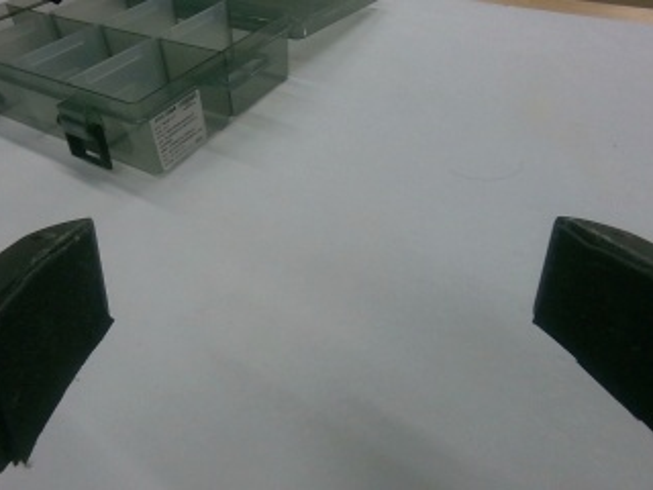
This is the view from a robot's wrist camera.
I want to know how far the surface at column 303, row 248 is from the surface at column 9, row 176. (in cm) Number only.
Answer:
16.7
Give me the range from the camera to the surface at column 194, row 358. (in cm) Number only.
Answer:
15.1
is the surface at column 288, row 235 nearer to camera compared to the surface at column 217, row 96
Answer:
yes
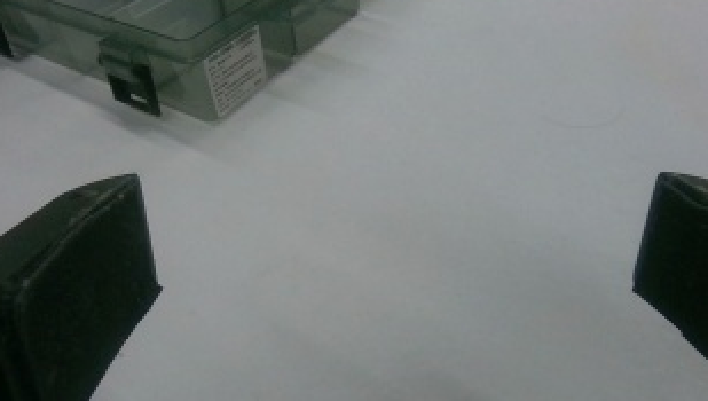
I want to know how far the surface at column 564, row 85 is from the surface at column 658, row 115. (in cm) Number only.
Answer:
4.2
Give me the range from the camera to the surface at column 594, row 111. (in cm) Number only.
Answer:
21.8
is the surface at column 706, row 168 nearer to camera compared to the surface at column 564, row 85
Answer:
yes
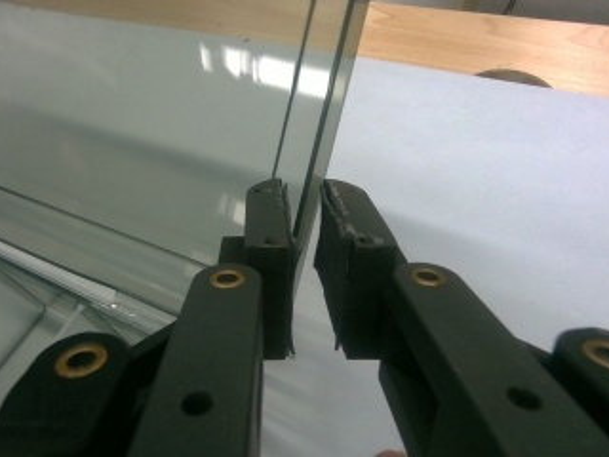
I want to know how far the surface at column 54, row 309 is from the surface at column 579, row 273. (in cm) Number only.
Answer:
19.4
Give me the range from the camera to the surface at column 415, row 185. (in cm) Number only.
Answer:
18.1
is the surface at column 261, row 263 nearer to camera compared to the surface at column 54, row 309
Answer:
yes
